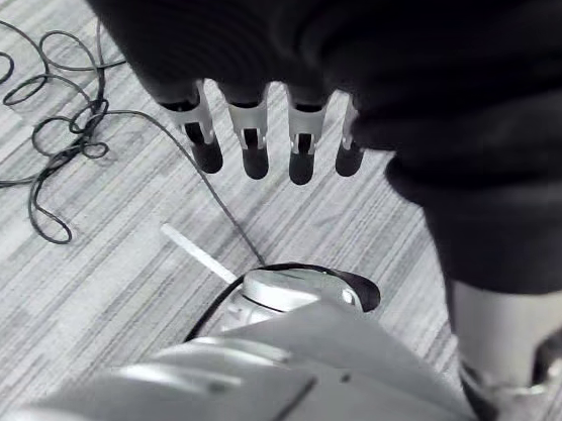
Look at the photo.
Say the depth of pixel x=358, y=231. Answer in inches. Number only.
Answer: 23.0
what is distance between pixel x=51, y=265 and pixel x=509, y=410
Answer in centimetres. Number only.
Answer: 66.9
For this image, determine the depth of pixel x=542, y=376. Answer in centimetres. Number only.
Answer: 9.2
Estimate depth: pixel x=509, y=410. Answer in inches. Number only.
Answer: 4.0
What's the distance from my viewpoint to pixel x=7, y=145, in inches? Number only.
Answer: 24.9
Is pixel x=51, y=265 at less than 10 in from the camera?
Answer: No
